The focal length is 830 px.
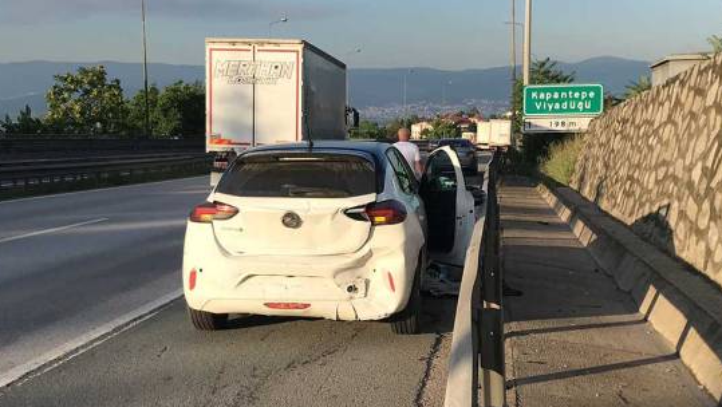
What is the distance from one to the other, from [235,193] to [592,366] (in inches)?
117

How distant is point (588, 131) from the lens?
1067 inches

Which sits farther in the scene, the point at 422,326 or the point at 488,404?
the point at 422,326

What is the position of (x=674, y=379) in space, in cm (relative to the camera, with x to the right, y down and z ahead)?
(209, 117, 547)

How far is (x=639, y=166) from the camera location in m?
13.4

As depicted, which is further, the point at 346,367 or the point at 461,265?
the point at 461,265

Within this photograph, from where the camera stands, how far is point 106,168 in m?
29.1

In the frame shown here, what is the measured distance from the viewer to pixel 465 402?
2.58 metres

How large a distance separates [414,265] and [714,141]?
4.23 metres

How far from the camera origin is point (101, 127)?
6355 centimetres

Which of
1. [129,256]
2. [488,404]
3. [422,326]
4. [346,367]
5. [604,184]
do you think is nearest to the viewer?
[488,404]

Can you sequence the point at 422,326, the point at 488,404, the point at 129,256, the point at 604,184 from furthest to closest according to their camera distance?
the point at 604,184
the point at 129,256
the point at 422,326
the point at 488,404

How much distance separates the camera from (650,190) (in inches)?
466

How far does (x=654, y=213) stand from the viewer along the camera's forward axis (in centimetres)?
1092

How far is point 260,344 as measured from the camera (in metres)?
6.50

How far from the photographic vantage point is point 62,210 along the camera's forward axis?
1761 cm

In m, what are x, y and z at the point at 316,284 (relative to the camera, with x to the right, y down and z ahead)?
(-0.33, 0.60, 6.17)

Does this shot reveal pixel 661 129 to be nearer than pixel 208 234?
No

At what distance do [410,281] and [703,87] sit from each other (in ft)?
19.0

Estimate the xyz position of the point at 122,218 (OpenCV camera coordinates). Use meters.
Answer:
(-4.51, 0.29, 15.77)

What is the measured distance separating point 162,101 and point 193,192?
154ft

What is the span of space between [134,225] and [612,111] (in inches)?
481

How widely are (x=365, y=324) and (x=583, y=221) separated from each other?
739 centimetres
